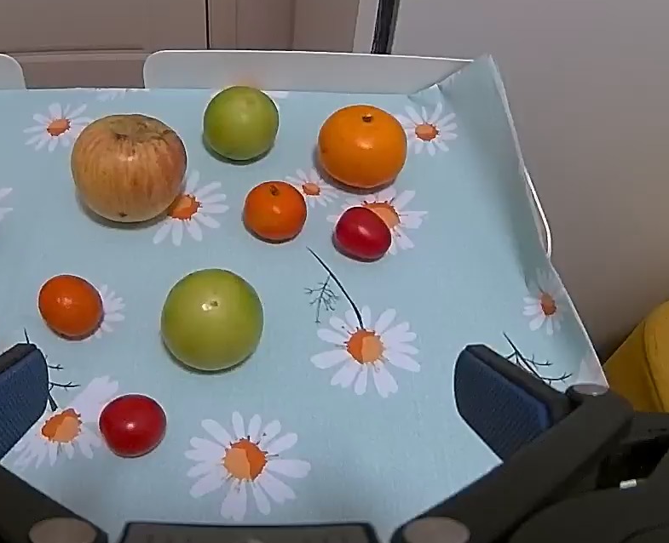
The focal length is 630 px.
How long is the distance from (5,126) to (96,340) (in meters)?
0.216

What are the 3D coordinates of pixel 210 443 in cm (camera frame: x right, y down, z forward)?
(-6.2, 9.0, 31.6)

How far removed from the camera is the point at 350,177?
0.420 m

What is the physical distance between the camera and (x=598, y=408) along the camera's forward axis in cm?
8.8

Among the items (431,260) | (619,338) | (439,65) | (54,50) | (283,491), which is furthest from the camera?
(54,50)

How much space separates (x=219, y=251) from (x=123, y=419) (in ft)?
0.446

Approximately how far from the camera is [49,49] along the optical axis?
135.3 centimetres

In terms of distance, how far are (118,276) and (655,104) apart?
1.950 feet

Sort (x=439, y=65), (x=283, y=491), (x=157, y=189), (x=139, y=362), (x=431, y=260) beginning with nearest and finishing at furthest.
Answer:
(x=283, y=491) < (x=139, y=362) < (x=157, y=189) < (x=431, y=260) < (x=439, y=65)

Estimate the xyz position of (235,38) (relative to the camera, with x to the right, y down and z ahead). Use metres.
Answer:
(-0.223, -0.541, 1.397)

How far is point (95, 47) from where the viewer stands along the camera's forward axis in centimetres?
136.7

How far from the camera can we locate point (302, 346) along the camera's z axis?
14.14 inches

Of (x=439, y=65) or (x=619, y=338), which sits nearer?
(x=439, y=65)

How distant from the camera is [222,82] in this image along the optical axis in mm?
481

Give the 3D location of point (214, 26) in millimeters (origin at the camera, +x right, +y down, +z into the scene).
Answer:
(-268, -561, 1363)

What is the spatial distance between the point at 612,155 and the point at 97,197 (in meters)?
0.589

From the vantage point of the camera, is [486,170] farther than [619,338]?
No

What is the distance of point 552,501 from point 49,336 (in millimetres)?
328

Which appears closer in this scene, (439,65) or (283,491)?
(283,491)

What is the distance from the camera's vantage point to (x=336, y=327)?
1.212ft

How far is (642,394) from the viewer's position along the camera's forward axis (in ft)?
2.517

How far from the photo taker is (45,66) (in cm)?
139.3

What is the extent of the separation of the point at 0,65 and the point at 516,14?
0.455 meters
